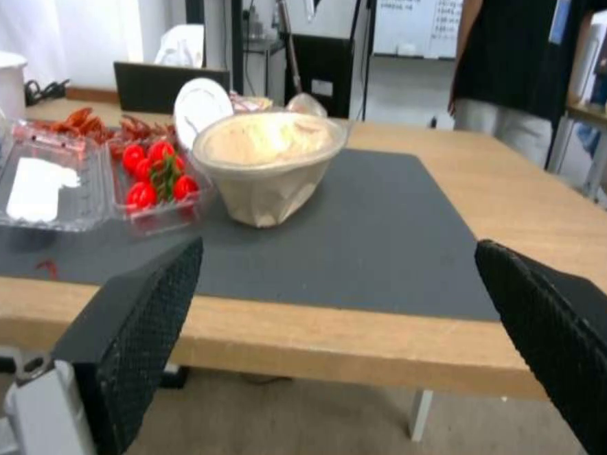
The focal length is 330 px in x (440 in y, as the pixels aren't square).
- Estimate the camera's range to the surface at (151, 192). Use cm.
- approx. 34.8 cm
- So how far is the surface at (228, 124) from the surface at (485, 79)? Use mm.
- approx. 1166 mm
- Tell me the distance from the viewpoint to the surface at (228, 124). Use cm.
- approx. 39.4 cm
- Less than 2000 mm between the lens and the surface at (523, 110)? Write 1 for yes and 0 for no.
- 1
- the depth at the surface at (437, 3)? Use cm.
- approx. 234.2 cm
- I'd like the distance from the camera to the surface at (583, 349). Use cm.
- approx. 7.4 cm
